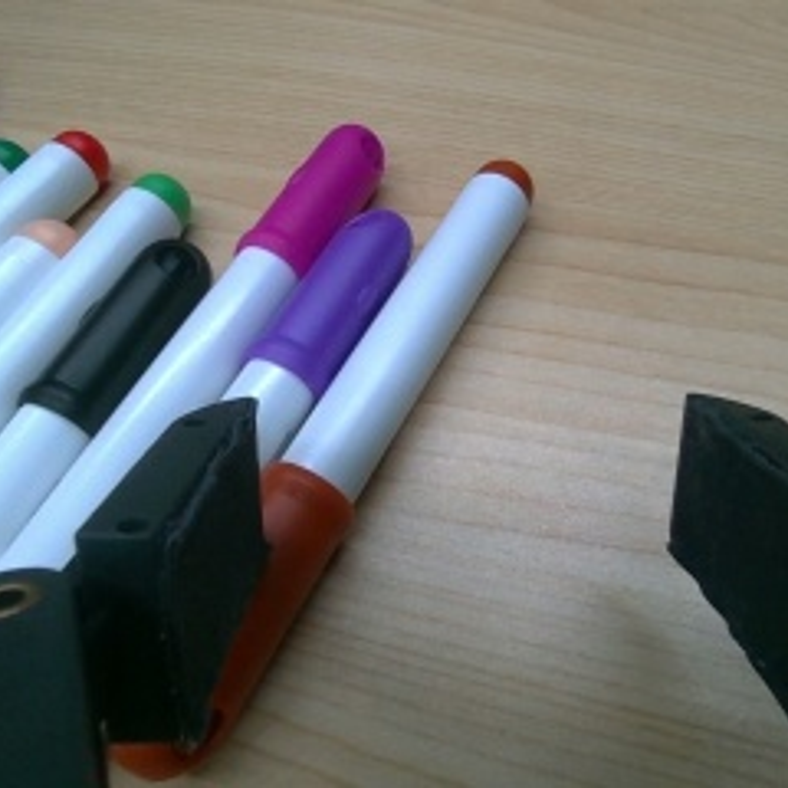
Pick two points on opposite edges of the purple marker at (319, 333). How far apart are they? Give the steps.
True span: about 1.5 cm
Endpoints: (284, 309), (349, 354)
Apparent span = sqrt((349 - 284)^2 + (354 - 309)^2) = 79 px
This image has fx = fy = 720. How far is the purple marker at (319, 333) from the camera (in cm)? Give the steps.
Distance = focal length * true span / apparent span = 720 * 1.5 / 79 = 13.7 cm
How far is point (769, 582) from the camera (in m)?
0.075
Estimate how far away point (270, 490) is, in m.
0.111
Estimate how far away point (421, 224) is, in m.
0.171
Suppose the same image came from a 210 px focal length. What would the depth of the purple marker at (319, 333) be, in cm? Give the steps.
Distance = focal length * true span / apparent span = 210 * 1.5 / 79 = 4.0 cm
